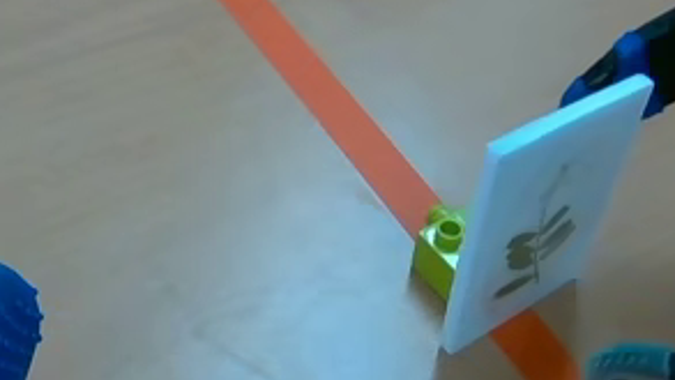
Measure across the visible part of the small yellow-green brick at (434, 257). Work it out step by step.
True span ≈ 3.0 cm
Endpoints: (426, 292), (446, 207)
Span in the image = √((446 - 426)² + (292 - 207)²) = 87 px
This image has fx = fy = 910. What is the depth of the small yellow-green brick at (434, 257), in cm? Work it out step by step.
Distance = focal length × true span / span in the image = 910 × 3.0 / 87 = 31.4 cm
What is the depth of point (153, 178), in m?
0.331
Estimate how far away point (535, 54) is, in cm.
37.5
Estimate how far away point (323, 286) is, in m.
0.310
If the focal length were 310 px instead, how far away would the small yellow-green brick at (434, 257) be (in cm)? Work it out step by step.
Distance = focal length × true span / span in the image = 310 × 3.0 / 87 = 10.7 cm
